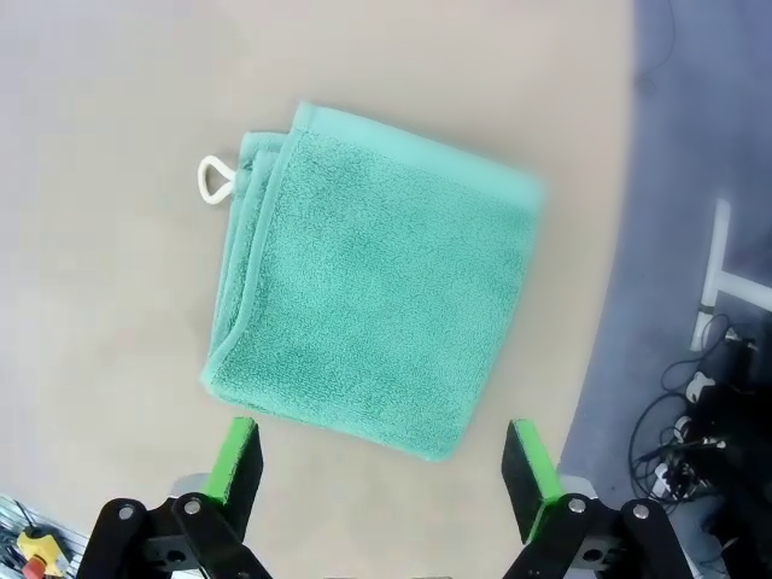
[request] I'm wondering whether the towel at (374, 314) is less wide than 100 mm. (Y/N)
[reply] N.
